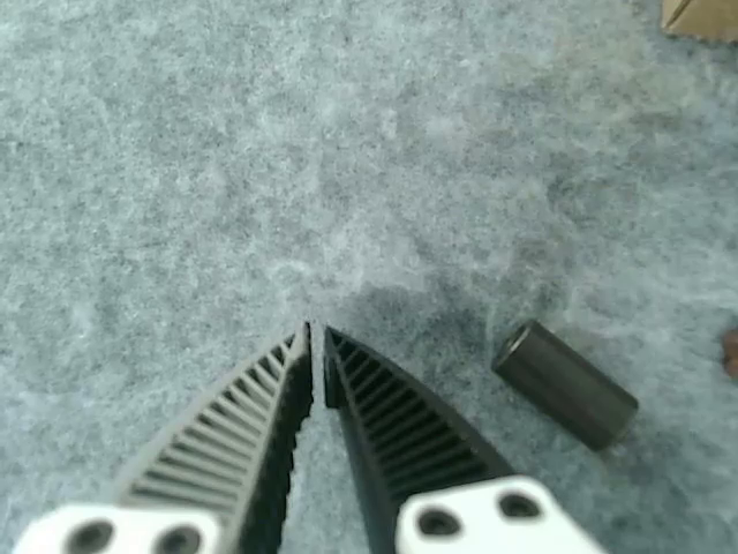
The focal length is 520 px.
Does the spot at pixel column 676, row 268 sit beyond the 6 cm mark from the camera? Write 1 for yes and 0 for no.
1
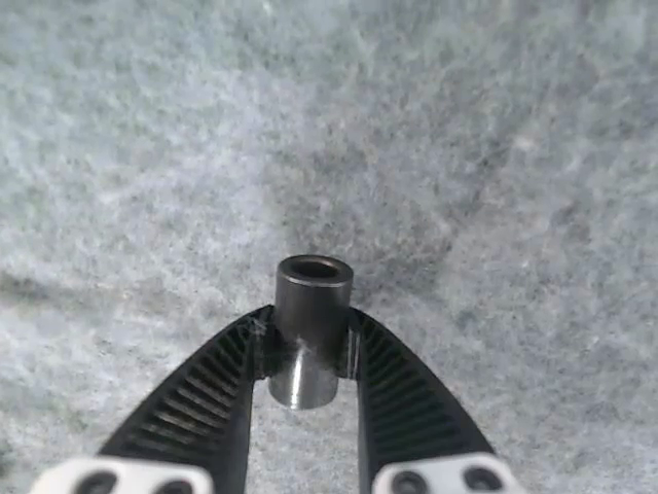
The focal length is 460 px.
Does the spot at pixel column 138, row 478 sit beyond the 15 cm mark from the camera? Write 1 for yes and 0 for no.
0
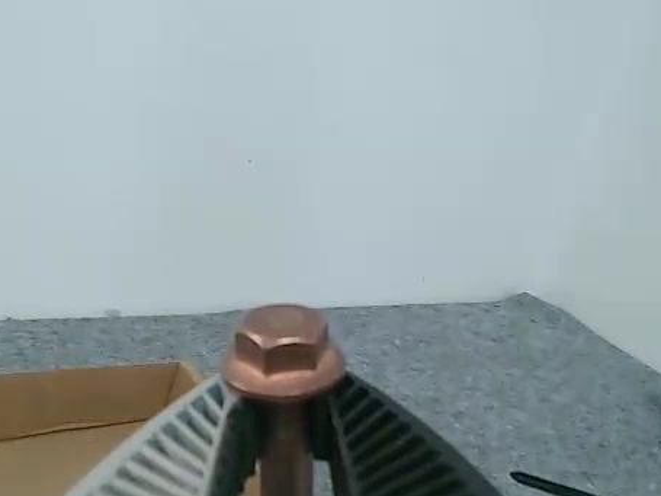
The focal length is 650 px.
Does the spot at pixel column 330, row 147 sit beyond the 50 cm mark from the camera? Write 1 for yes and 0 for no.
1
